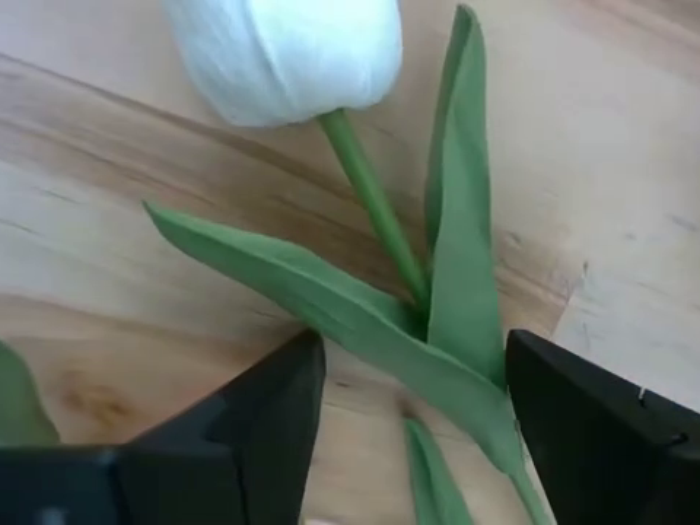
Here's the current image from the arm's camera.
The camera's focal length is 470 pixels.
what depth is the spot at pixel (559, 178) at About 3.8 inches
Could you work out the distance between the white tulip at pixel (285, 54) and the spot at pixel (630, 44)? About 2.7 inches
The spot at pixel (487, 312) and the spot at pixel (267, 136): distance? About 2.3 inches
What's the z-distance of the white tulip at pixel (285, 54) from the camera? About 3.0 inches
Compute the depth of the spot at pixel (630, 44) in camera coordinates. About 3.5 inches
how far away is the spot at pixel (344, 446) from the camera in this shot About 4.4 inches
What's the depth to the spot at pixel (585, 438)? About 2.8 inches
